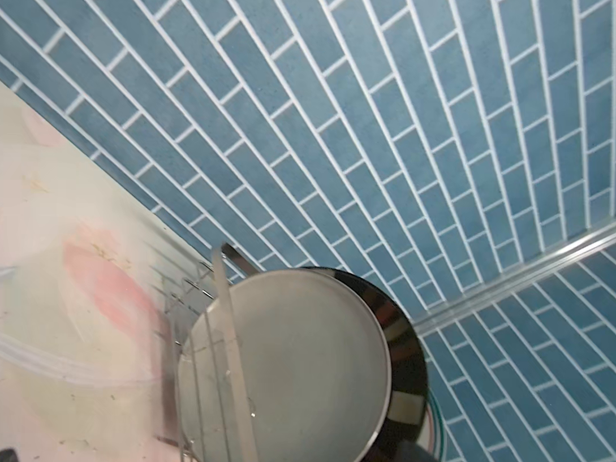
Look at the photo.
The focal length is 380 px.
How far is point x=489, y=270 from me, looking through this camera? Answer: 0.939 meters or so.
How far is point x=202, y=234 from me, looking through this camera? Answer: 0.633 meters or so.
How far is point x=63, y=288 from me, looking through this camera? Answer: 0.308 meters or so.
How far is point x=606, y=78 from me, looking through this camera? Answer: 0.687 meters or so.
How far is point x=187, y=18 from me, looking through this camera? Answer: 0.429 meters or so.
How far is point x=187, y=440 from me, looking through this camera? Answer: 0.354 meters or so.
